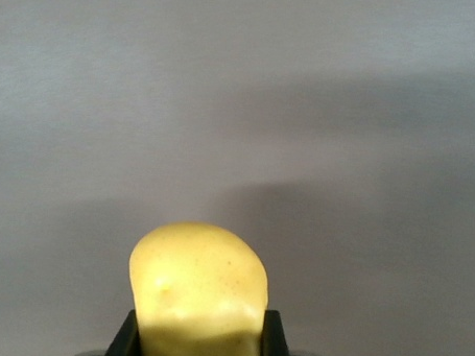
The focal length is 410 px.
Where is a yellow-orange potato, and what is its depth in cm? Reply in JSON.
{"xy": [196, 291], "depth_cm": 14.0}
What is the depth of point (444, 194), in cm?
24.2
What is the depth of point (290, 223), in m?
0.246
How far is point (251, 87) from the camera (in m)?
0.226
